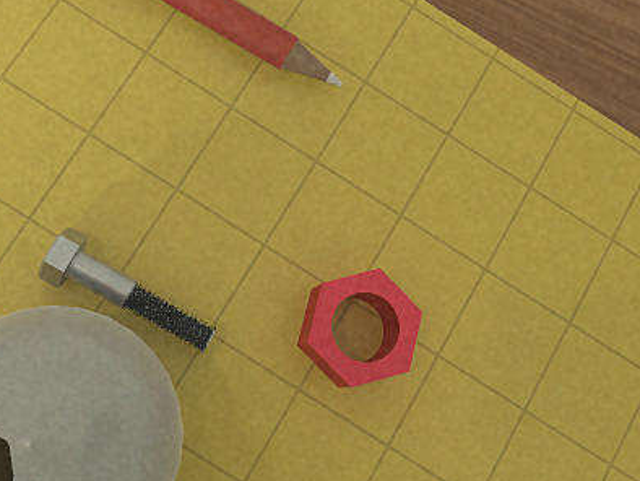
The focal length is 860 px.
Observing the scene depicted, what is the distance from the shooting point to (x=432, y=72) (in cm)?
23.9

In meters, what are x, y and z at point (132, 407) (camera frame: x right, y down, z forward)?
(-0.035, 0.031, 0.161)

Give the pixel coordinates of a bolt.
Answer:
(117, 288)

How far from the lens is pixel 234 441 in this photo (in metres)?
0.211

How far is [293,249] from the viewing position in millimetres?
222

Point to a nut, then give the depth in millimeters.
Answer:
[390, 314], 215 millimeters

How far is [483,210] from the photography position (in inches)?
9.25

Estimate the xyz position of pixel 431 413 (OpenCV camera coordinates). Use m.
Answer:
(0.028, 0.044, 0.223)

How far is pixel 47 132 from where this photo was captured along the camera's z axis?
21.4 cm

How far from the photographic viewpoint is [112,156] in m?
0.216

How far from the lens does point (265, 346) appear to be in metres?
0.216

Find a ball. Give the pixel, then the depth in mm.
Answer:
[60, 433], 152 mm

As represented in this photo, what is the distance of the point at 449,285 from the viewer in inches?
9.03
